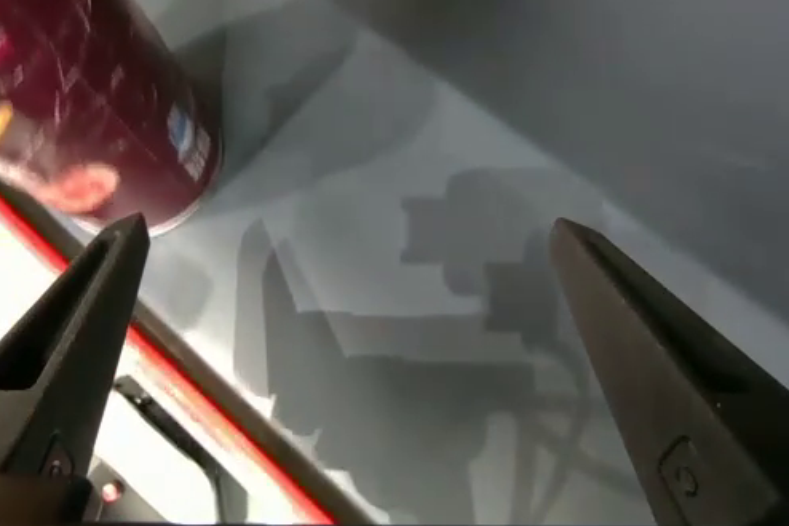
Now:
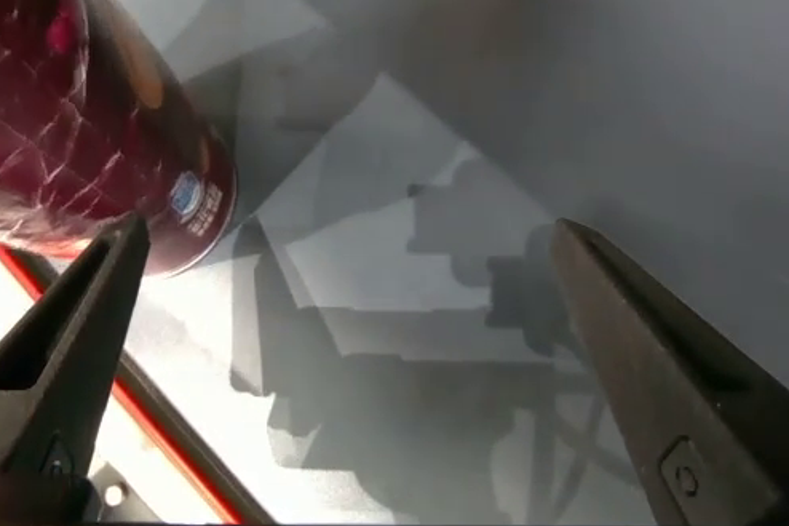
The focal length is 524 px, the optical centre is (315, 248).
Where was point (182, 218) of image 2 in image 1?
[179, 155]
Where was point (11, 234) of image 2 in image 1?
[28, 163]
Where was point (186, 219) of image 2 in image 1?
[182, 158]
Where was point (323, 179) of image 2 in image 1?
[308, 134]
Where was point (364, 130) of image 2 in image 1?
[345, 88]
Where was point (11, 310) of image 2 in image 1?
[14, 270]
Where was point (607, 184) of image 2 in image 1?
[572, 129]
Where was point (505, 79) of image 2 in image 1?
[474, 37]
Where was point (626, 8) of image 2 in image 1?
out of view
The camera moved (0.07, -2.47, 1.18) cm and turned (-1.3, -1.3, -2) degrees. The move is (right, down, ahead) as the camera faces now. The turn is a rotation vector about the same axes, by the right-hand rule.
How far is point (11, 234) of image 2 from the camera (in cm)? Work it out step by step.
Same point in image 1: (28, 163)
Lens distortion: small
Without the rotation = (28, 163) rotated by (1.3, 1.3, 2) degrees = (45, 142)
Disparity in y = 142 − 234 = -92 px
Pixels from centre = 142 − 248 = -106 px
Depth = (focal length × move down − pixels from centre × move ahead) ÷ disparity = (524 × (-2.47) − (-106) × 1.18) ÷ (-92) = (-1294.28 − (-125.08)) ÷ (-92) = -1169.2 ÷ (-92) = 12.7 cm
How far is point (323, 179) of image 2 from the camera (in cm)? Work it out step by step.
Same point in image 1: (308, 134)
Lens distortion: small
Without the rotation = (308, 134) rotated by (1.3, 1.3, 2) degrees = (324, 122)
Disparity in y = 122 − 179 = -57 px
Pixels from centre = 122 − 248 = -126 px
Depth = (focal length × move down − pixels from centre × move ahead) ÷ disparity = (524 × (-2.47) − (-126) × 1.18) ÷ (-57) = (-1294.28 − (-148.68)) ÷ (-57) = -1145.6 ÷ (-57) = 20.1 cm
